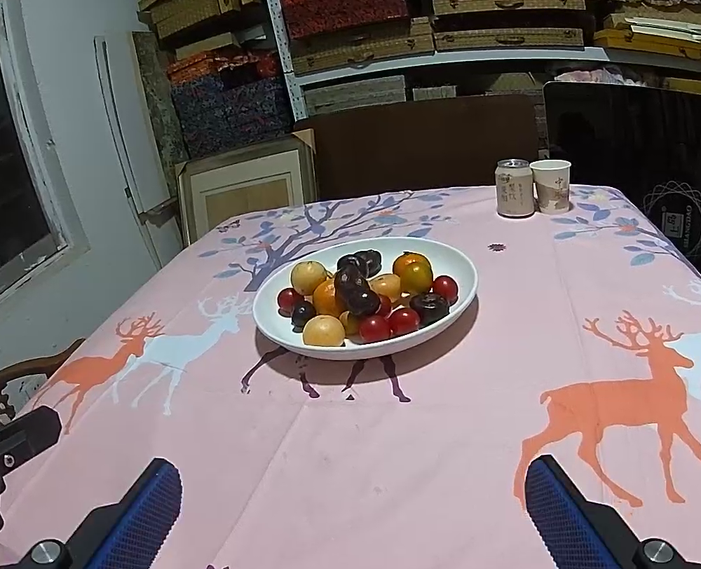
For this image, is the spot at (640, 48) less than 50 cm away from the camera? Nope.
Checking: how far is the spot at (184, 172) from my camera right now? I need it in cm. Leave out the unit. 178.6
Please tell me the depth of the spot at (671, 272) as seen from the camera. I need it in cm. Leave out the unit. 43.3
Estimate how far from the lens the spot at (547, 48) is. I need it in cm. Leave out the unit. 124.4
Distance from camera to the spot at (467, 443): does it exceed 20 cm? Yep.
